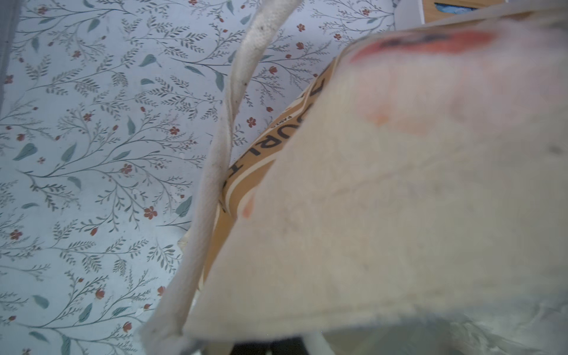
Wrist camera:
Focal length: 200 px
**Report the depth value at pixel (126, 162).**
30.9 cm

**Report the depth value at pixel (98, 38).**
34.7 cm

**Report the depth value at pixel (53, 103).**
31.9 cm

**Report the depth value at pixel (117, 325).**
26.6 cm

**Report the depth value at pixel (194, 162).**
31.7 cm

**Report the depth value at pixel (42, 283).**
26.9 cm

